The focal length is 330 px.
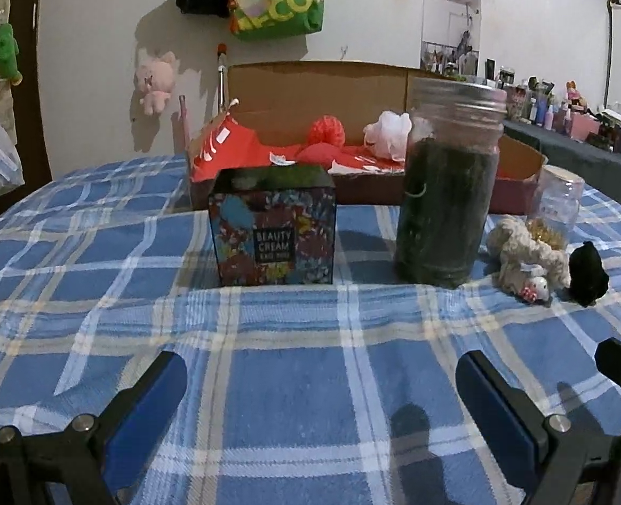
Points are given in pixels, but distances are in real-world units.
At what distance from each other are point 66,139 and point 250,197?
1.603 metres

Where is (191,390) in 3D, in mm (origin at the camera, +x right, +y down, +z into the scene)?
(-54, 61, 131)

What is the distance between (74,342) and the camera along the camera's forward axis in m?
0.145

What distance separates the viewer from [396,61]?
1177mm

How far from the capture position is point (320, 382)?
0.139 meters

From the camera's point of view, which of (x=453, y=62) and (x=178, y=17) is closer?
(x=178, y=17)

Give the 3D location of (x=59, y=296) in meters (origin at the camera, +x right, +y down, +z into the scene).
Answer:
(-0.179, 0.030, 0.181)

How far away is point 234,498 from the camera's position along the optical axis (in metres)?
0.090

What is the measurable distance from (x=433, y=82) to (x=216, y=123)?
29.7 centimetres

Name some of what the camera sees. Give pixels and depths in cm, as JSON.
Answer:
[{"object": "printed carton", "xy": [273, 231], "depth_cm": 17.7}]

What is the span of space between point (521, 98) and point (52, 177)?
221.6 centimetres

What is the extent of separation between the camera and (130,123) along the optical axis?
119.9 centimetres

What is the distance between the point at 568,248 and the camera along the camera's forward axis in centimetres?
24.7

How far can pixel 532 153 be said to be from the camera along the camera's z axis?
0.292m

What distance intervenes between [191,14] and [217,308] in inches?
53.39

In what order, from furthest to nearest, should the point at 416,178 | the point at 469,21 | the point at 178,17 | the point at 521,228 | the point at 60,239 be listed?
the point at 469,21, the point at 178,17, the point at 60,239, the point at 521,228, the point at 416,178

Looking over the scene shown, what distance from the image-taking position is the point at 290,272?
0.193m

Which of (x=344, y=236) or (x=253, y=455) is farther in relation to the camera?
(x=344, y=236)
